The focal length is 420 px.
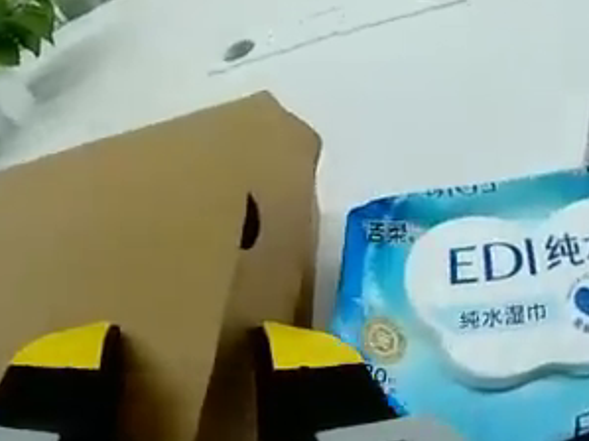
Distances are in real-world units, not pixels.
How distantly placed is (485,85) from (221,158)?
21.1 cm

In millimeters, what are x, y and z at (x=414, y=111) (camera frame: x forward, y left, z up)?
(273, -86, 71)

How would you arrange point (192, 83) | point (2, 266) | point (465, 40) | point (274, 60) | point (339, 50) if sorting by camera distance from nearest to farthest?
1. point (2, 266)
2. point (465, 40)
3. point (339, 50)
4. point (274, 60)
5. point (192, 83)

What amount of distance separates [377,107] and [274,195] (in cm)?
17.1

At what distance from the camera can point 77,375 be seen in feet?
0.27

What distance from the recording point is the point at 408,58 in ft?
1.02

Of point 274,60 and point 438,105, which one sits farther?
point 274,60

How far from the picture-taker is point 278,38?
15.99 inches

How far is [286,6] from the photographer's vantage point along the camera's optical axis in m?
0.45

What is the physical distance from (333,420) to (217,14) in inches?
21.95

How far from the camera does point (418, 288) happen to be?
0.507ft

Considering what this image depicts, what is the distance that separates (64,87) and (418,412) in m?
0.68

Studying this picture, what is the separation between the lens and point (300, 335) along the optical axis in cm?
11.2

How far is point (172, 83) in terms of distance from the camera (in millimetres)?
430

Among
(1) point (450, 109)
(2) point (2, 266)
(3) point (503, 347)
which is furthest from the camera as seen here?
(1) point (450, 109)

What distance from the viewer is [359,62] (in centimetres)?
33.0

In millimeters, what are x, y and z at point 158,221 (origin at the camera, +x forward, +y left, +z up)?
(139, 47, -1)

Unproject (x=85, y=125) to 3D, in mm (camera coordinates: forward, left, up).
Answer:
(448, 252, 113)

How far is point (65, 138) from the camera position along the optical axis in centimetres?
44.6

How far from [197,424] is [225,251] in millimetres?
52

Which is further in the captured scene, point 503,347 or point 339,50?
point 339,50

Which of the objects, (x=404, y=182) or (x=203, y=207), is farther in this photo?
(x=404, y=182)

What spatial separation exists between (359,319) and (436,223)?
5.4cm
